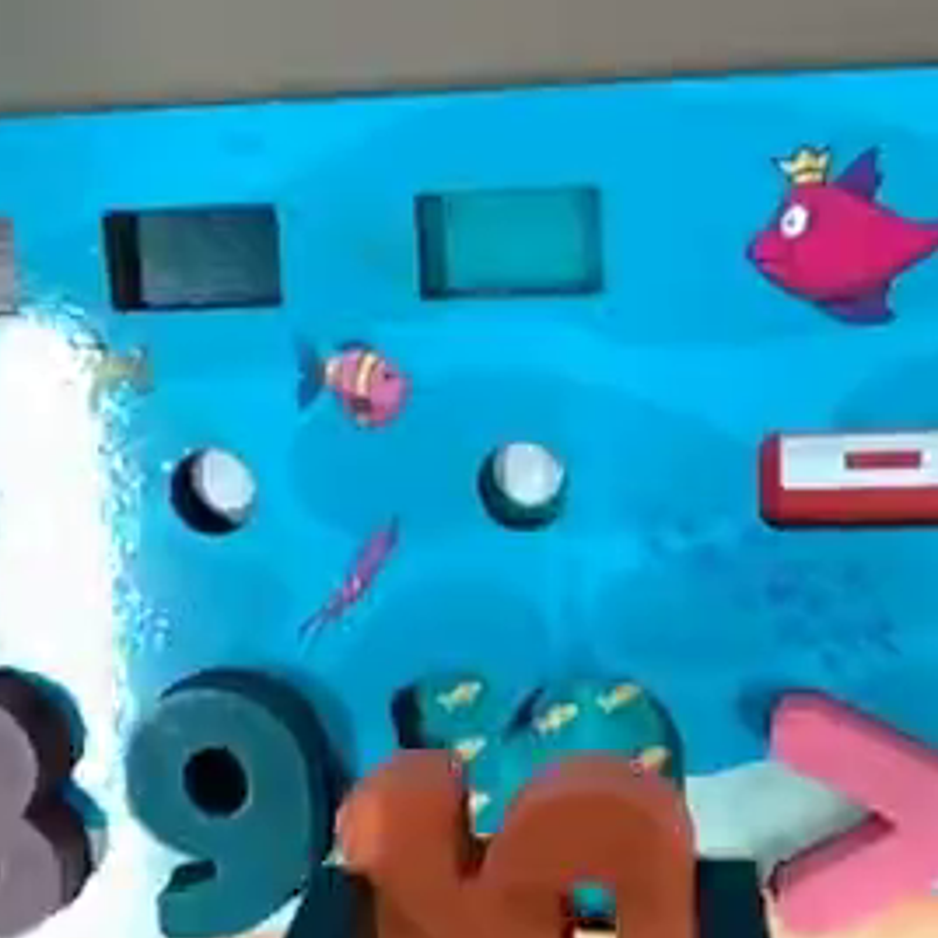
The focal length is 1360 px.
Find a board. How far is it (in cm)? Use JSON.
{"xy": [12, 502], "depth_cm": 19.7}
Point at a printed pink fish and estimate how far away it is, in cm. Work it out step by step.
Location: (355, 372)
Endpoints: (299, 385), (407, 385)
Span in pixels = 407 - 299 = 108 px
Real span ~ 1.5 cm
Depth = focal length * real span / span in pixels = 1360 * 1.5 / 108 = 18.9 cm
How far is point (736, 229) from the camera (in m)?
0.179
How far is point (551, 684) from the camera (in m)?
0.190
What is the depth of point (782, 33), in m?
0.178
